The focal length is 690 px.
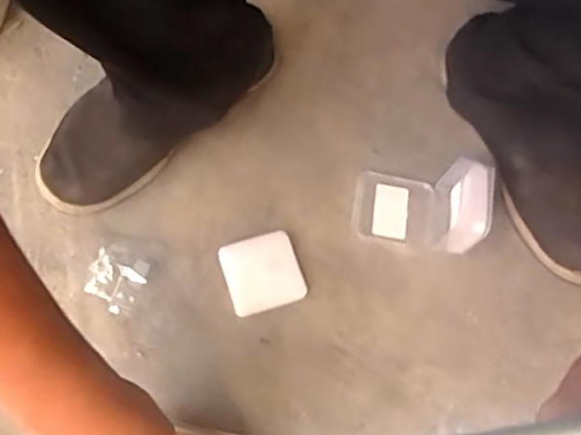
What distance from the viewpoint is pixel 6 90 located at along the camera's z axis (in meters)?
0.669

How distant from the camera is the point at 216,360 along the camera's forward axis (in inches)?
22.45

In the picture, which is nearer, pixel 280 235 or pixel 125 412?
pixel 125 412

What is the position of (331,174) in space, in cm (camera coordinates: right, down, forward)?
(3.7, -4.1, 64.0)

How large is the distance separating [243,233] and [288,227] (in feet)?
0.134

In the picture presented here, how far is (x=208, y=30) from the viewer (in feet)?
1.681

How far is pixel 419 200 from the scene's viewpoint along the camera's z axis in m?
0.629

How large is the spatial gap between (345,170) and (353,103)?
0.078m

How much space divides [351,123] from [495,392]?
271 mm

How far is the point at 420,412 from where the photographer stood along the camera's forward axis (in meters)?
0.553

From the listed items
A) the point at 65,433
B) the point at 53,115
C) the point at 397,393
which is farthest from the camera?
the point at 53,115

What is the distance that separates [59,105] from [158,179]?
5.34 inches

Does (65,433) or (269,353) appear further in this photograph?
(269,353)

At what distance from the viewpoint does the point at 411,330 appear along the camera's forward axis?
58.8 centimetres

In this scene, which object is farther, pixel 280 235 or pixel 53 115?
pixel 53 115

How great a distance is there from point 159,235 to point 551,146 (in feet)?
1.097

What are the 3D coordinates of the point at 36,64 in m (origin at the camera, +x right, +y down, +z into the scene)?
(-0.261, -0.158, 0.684)

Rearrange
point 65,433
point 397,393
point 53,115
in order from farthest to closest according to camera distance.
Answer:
point 53,115 → point 397,393 → point 65,433

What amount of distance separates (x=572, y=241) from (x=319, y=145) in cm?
23.3

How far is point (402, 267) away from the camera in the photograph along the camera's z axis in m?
0.619

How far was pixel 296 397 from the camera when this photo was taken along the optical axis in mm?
560

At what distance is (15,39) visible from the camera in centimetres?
69.5

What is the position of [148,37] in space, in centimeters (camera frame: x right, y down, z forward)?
(-9.5, -12.0, 44.8)
